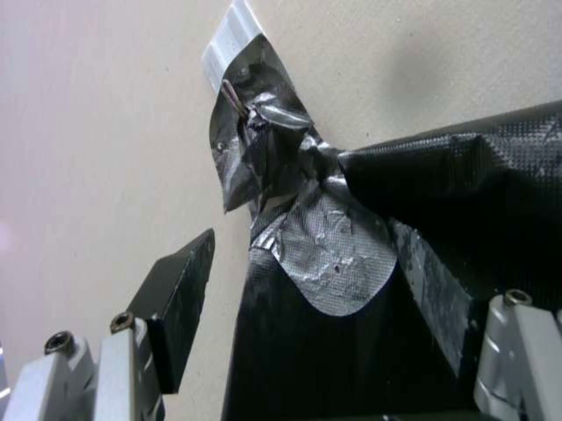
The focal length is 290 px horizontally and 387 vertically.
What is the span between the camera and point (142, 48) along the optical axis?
0.22 meters

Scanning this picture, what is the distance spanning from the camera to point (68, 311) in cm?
31.6

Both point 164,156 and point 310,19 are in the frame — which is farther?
point 164,156

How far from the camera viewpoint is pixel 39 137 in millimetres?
337

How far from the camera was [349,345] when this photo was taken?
0.370 ft

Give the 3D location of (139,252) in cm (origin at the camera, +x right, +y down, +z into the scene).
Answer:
(-12.0, 2.5, 24.1)

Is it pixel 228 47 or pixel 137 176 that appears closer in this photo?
pixel 228 47

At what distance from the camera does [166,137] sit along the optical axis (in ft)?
0.70

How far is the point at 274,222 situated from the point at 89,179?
0.24 meters

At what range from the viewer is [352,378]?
0.369ft

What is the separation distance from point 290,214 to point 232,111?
0.164 feet

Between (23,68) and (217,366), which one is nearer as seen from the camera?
(217,366)

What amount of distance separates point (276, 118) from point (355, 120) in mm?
42

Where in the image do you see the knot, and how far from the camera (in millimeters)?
[255, 120], 134 millimeters

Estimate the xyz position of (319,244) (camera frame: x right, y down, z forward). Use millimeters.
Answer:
(16, 10, 118)

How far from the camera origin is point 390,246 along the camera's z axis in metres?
0.11

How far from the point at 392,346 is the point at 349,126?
3.19 inches

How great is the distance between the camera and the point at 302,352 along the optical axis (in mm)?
118
